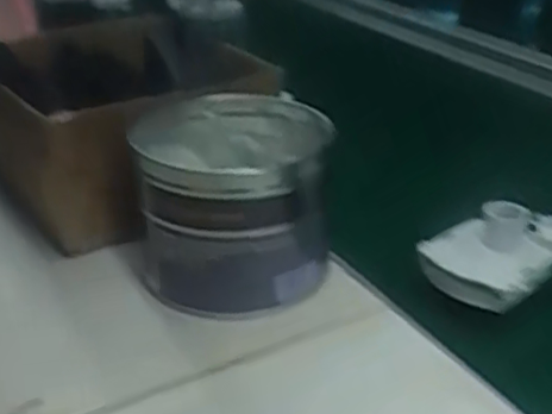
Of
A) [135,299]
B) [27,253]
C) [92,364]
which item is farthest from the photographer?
[27,253]

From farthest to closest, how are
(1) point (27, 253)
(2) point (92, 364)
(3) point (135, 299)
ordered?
(1) point (27, 253) > (3) point (135, 299) > (2) point (92, 364)

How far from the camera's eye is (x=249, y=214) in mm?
429

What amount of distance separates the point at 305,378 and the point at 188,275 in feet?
0.315

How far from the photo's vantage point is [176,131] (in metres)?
0.535

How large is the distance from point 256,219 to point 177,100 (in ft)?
0.421

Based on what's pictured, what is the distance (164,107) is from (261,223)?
13.5 cm

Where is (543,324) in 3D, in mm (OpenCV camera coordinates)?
(174, 76, 479)

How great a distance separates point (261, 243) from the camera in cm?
44.2

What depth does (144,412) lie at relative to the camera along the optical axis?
39.0cm

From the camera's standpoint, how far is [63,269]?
518mm

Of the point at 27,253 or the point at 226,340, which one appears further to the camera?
the point at 27,253

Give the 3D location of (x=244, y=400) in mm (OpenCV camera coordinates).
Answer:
(-17, 103, 395)

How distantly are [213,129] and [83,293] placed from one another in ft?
0.502

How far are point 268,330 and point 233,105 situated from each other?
168 mm

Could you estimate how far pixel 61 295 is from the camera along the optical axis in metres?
0.495

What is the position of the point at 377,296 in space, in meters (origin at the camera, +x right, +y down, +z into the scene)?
(0.068, 0.060, 0.497)

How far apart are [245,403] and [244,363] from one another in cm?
3.7

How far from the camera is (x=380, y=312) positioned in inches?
18.64

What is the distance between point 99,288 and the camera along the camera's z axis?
49.2 cm

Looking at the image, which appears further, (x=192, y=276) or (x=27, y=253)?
(x=27, y=253)

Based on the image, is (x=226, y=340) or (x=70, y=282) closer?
(x=226, y=340)

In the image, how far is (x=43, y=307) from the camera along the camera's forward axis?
479 millimetres
